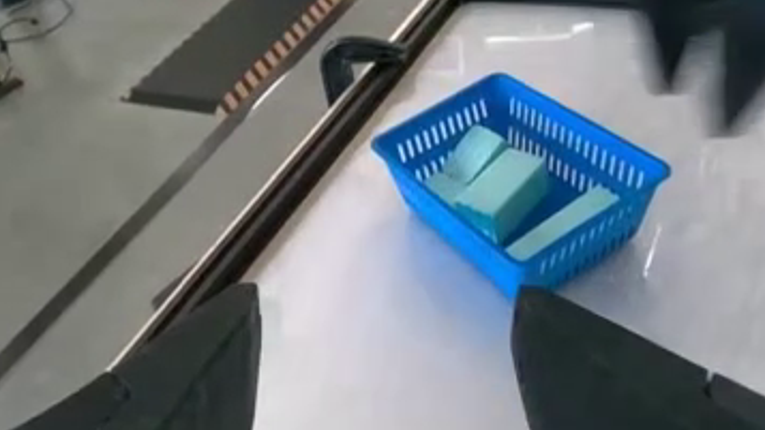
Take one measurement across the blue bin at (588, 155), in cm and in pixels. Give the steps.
True size ≈ 15.3 cm
Edge pixels: (443, 101), (611, 251)
Apparent size = √((611 − 443)² + (251 − 101)²) = 225 px
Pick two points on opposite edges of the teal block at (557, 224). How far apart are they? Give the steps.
True size ≈ 7.4 cm
Edge pixels: (510, 255), (609, 192)
Apparent size = √((609 − 510)² + (255 − 192)²) = 117 px
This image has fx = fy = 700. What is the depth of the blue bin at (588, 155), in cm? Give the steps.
Distance = focal length × true size ÷ apparent size = 700 × 15.3 ÷ 225 = 47.6 cm
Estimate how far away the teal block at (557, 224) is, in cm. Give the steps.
Distance = focal length × true size ÷ apparent size = 700 × 7.4 ÷ 117 = 44.3 cm
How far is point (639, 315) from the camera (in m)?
0.389
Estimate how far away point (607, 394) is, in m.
0.077
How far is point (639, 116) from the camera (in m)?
0.511
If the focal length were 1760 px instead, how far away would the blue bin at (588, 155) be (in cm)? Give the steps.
Distance = focal length × true size ÷ apparent size = 1760 × 15.3 ÷ 225 = 119.7 cm
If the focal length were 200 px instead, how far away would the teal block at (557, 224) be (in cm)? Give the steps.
Distance = focal length × true size ÷ apparent size = 200 × 7.4 ÷ 117 = 12.6 cm
